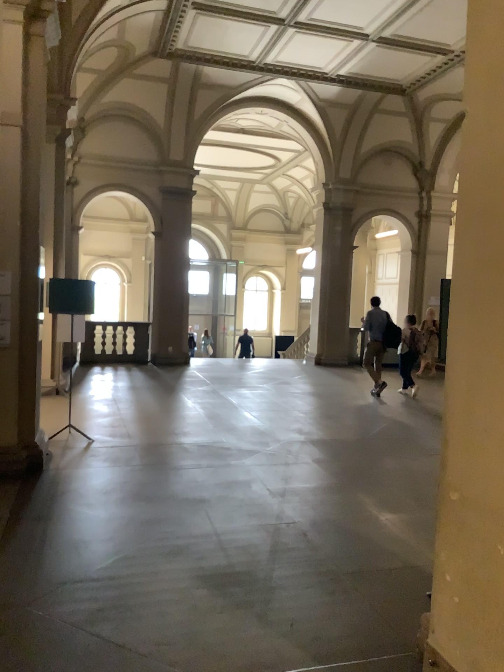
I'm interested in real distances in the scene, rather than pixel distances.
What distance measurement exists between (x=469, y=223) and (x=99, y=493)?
11.9 feet

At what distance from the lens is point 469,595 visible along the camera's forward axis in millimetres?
2162

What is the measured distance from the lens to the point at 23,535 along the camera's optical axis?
3.74 meters

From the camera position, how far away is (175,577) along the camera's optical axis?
10.8ft

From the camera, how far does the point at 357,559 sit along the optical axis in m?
3.63

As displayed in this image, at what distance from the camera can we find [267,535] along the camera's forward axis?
393cm

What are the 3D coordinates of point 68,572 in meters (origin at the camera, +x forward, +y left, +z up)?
(3.31, 1.07, -1.43)

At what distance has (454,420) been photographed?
7.59 ft

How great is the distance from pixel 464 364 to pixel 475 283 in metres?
0.33

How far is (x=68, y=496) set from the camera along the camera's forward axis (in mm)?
4480

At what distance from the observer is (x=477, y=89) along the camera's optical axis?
7.24 feet

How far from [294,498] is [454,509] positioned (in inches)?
99.4

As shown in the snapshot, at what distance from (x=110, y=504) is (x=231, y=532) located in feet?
3.45

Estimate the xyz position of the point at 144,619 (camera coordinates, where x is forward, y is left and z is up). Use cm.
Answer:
(286, 54, -148)

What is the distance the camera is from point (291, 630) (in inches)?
112

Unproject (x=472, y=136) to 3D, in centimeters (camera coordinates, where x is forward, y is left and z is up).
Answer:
(222, -87, 76)
